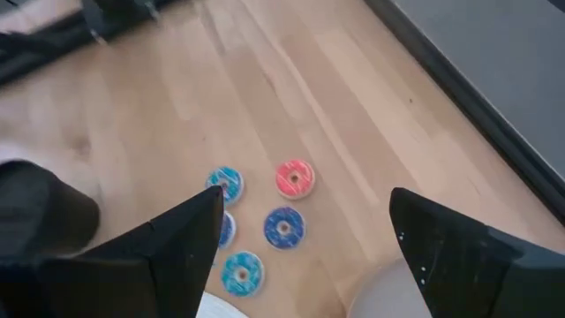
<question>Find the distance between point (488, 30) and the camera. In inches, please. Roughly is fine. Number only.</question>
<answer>15</answer>
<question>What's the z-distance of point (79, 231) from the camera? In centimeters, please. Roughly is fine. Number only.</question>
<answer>35</answer>
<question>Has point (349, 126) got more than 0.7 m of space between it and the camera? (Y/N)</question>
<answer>N.</answer>
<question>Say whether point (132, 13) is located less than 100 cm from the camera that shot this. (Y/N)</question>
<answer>Y.</answer>
